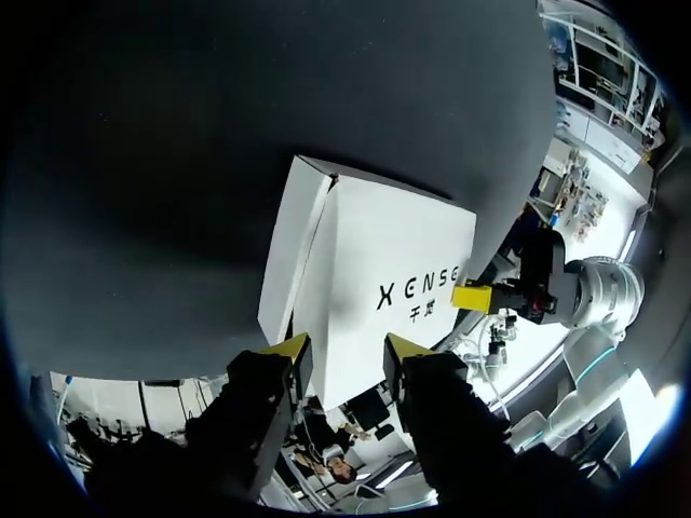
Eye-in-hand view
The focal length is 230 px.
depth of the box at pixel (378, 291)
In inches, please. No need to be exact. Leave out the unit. 5
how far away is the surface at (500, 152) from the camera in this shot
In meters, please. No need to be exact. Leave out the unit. 0.25
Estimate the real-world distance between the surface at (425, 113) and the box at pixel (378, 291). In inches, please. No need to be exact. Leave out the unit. 6
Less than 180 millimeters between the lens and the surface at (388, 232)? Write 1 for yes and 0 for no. 1
